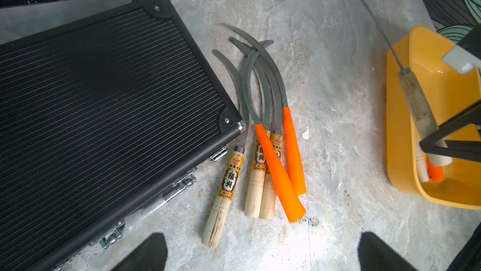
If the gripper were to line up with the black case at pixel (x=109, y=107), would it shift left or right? Left.
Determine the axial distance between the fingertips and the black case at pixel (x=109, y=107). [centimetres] 14.4 cm.
